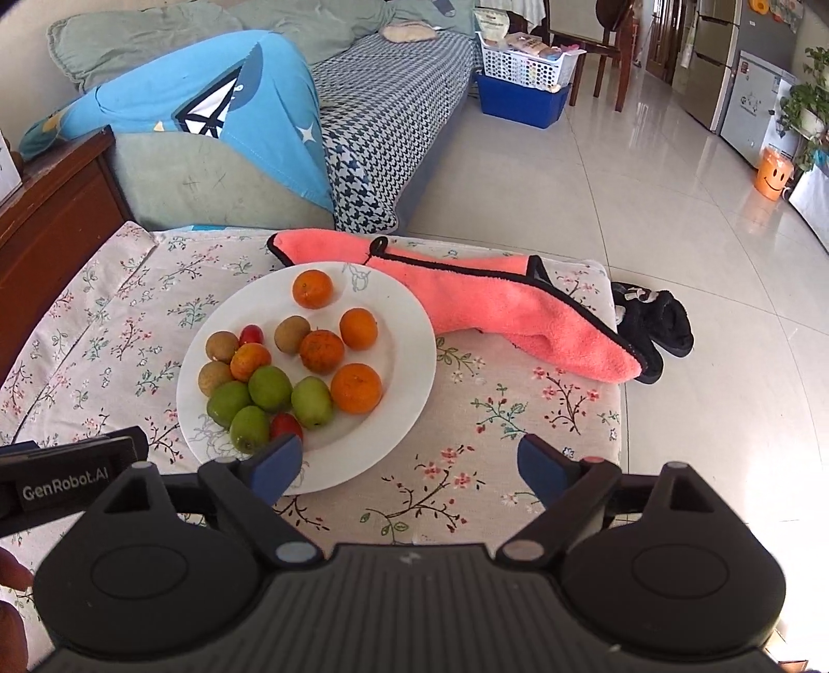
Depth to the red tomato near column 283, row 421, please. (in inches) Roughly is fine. 9
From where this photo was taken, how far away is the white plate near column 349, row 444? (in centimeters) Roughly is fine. 23
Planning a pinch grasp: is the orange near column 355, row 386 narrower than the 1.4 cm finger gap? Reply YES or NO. NO
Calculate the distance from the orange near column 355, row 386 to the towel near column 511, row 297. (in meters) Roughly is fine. 0.13
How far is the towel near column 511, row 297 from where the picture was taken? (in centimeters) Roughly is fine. 27
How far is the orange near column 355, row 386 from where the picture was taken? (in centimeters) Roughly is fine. 24
